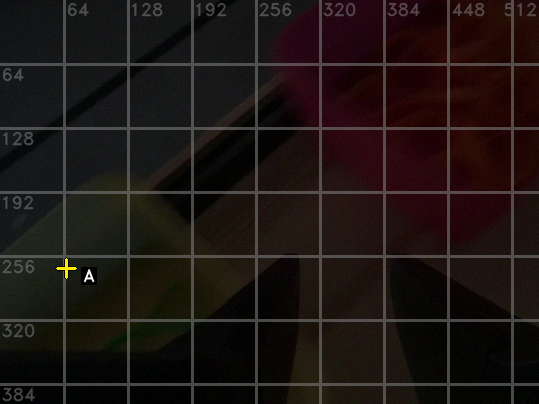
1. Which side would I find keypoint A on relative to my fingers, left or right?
left
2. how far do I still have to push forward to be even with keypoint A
2.1 inches
